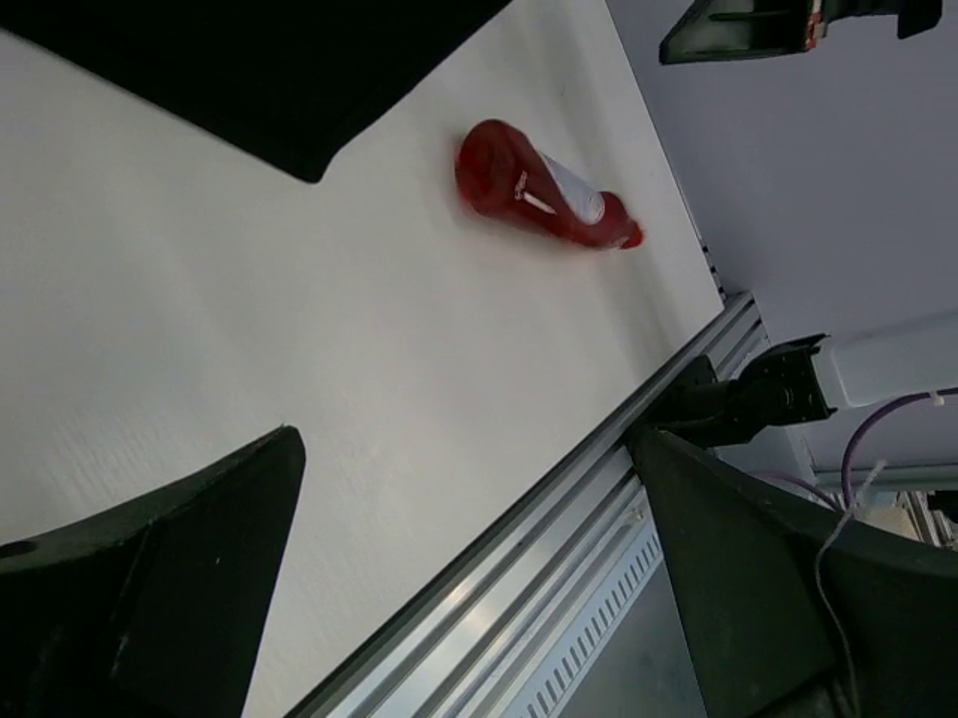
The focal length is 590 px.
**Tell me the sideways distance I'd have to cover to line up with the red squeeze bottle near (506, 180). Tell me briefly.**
Approximately 0.7 inches to the right.

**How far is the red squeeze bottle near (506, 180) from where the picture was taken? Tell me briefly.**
I'd say 16.7 inches.

